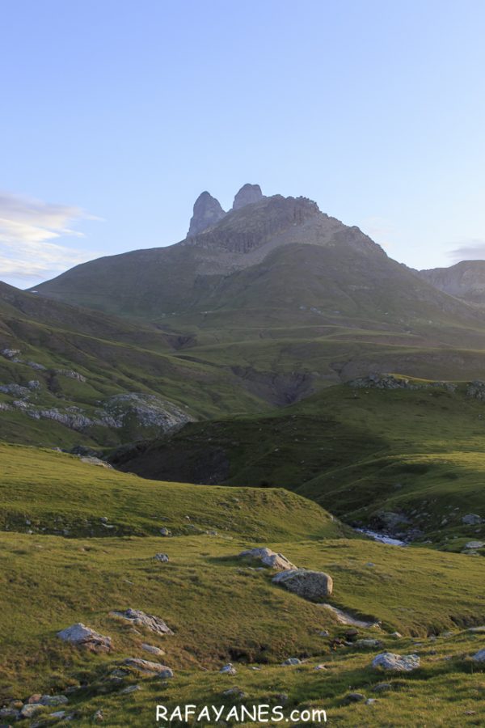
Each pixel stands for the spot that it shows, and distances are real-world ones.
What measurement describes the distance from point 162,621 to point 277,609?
700 cm

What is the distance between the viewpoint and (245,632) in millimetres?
31391

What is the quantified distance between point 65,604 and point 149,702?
10.1 m

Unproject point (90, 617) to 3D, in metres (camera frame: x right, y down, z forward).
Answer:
(-7.25, 12.12, 29.69)

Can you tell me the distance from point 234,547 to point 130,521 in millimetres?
10732

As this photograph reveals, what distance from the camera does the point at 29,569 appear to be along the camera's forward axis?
33469mm

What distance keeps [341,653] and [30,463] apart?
5395cm

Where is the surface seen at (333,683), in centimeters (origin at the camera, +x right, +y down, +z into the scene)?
(344, 1207, 2348)

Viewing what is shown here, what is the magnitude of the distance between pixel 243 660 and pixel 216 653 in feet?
4.46

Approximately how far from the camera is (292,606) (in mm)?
35125

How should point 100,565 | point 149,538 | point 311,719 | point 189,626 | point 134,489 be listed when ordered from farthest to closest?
point 134,489
point 149,538
point 100,565
point 189,626
point 311,719

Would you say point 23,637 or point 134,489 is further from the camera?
point 134,489

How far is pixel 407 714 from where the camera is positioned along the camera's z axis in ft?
64.5

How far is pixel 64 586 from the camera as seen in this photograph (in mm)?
32719

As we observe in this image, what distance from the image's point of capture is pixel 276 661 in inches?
1166

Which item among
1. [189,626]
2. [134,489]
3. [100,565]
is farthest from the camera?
[134,489]

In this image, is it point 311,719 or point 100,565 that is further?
point 100,565

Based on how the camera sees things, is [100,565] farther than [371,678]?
Yes

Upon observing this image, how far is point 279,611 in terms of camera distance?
112 feet

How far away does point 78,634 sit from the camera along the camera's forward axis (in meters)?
27.2

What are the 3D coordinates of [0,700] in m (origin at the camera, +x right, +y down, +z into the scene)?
(-8.97, 12.45, 23.00)

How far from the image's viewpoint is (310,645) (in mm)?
31391

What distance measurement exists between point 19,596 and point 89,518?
23214 mm
